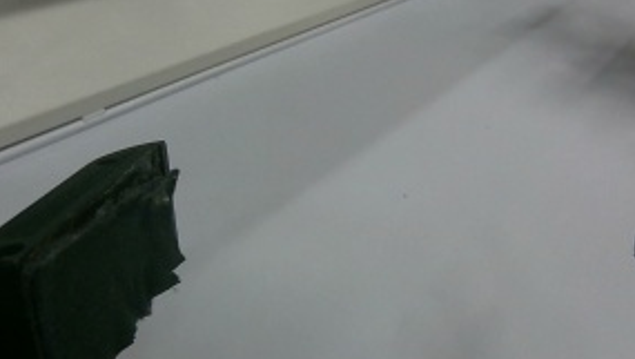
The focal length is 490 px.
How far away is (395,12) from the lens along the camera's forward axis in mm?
330

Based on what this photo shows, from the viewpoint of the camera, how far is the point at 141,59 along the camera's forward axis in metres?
0.227

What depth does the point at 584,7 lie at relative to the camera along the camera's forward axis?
388mm

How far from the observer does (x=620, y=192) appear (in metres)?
0.225

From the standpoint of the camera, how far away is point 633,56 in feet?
1.094

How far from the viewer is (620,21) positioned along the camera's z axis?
0.381 m

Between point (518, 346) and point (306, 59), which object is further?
point (306, 59)

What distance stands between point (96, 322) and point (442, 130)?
0.659 feet

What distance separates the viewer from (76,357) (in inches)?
2.63

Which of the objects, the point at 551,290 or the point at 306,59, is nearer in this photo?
the point at 551,290

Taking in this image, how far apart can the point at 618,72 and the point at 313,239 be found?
264 mm

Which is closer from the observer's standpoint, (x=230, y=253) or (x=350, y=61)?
(x=230, y=253)

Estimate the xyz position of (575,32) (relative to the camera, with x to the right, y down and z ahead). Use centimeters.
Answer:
(20.0, -11.4, 35.1)

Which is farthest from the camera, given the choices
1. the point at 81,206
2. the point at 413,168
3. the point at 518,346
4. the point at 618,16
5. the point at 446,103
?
the point at 618,16

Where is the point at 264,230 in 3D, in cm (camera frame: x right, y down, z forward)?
(-1.9, 1.9, 18.5)

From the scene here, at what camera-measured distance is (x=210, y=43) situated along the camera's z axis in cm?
24.4

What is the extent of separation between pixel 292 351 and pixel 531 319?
86 millimetres

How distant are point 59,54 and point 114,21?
0.122ft

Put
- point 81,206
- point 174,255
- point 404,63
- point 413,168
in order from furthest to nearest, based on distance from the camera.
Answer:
point 404,63 > point 413,168 > point 174,255 > point 81,206

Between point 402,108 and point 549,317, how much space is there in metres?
0.125

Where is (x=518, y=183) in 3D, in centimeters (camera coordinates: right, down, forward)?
(9.4, 0.2, 22.0)

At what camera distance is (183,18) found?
0.846 ft
